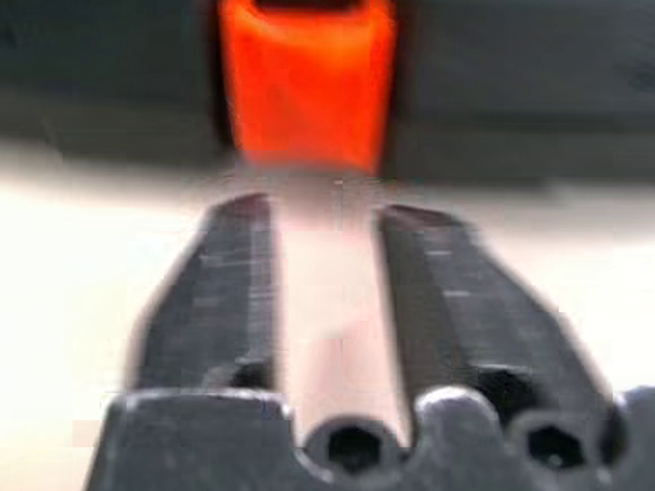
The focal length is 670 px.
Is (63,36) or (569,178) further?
(569,178)

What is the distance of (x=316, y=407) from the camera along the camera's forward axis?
0.392 ft

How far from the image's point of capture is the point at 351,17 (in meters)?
0.118

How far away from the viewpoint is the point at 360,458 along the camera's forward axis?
0.063 metres

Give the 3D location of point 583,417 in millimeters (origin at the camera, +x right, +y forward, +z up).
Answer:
(24, 66, -16)

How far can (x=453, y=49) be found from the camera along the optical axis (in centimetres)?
11.8

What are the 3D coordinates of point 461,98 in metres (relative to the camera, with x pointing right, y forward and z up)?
(0.025, 0.126, 0.028)

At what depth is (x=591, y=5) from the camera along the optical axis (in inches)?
4.43

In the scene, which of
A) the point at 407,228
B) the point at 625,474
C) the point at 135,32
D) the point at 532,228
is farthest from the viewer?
the point at 532,228

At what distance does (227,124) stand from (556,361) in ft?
0.289

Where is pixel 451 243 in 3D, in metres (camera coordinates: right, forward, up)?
(0.016, 0.086, 0.000)

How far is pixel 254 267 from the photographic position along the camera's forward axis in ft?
0.258

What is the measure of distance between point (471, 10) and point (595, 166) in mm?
49

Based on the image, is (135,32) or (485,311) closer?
(485,311)

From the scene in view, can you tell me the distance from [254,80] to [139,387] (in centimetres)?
6.7

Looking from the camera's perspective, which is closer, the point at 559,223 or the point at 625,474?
the point at 625,474

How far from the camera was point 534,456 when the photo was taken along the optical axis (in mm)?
64

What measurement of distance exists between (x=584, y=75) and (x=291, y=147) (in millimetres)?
56

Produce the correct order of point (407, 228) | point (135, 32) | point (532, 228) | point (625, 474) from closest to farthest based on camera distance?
point (625, 474) < point (407, 228) < point (135, 32) < point (532, 228)

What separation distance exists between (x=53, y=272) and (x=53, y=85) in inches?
1.54

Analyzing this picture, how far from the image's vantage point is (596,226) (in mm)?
147

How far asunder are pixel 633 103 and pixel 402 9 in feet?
0.162

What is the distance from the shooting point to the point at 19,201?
148 millimetres
